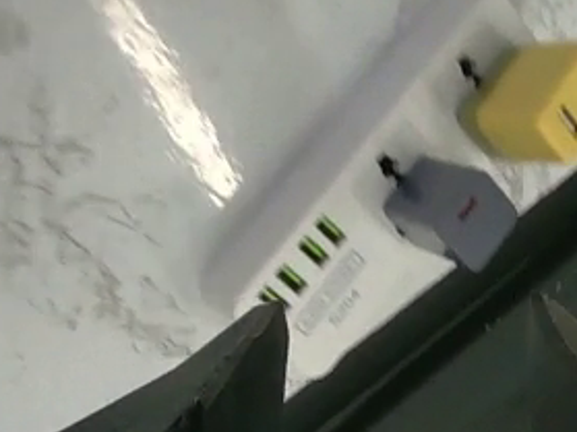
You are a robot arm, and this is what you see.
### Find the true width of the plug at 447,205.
It measures about 4.4 cm.

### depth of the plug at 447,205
Roughly 27.1 cm.

